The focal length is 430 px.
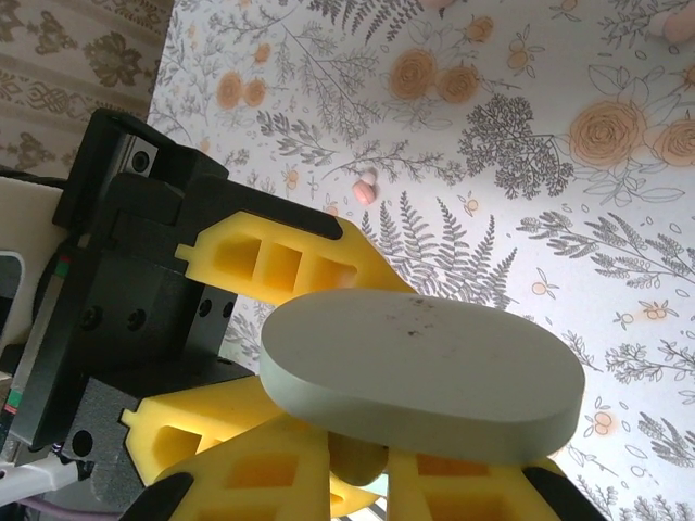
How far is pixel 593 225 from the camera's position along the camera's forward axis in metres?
0.26

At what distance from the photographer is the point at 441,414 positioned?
6.1 centimetres

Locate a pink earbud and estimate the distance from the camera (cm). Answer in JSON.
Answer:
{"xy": [364, 192], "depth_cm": 34.2}

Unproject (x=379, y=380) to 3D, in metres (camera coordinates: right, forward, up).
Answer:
(0.005, 0.067, -0.019)

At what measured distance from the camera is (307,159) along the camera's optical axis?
390mm

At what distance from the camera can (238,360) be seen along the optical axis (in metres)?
0.44

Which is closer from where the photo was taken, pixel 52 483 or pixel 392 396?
pixel 392 396

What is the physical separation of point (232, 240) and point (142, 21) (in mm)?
604

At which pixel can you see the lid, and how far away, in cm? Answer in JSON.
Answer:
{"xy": [424, 370], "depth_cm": 7.0}

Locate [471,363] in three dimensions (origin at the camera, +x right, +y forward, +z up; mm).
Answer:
(21, 73, -18)

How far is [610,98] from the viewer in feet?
0.84

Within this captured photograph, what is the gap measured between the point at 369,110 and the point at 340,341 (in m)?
0.31

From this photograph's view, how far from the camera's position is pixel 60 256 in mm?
108

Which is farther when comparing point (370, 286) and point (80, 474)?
point (80, 474)

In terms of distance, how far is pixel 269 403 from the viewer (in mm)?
120

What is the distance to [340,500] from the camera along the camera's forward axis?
10.1 centimetres

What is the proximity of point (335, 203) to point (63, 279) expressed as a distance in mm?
279

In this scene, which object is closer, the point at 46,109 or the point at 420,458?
the point at 420,458

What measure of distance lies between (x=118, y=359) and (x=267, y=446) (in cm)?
6.8
